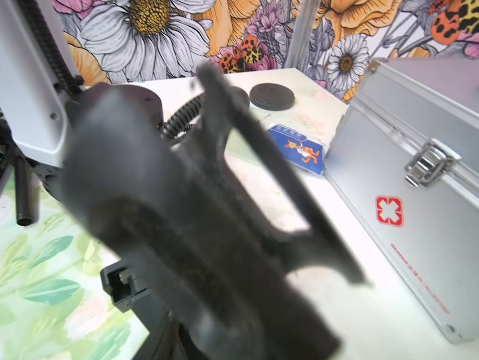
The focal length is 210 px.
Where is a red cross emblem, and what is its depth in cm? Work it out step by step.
Pixel: (389, 206)
Opposite edges: (389, 197), (389, 224)
Size in the image = 224 − 197 = 27 px
True size ≈ 3.2 cm
Depth = focal length × true size / size in the image = 210 × 3.2 / 27 = 24.9 cm
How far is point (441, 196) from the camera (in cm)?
19.6
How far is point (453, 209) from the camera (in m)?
0.19
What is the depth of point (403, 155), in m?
0.22
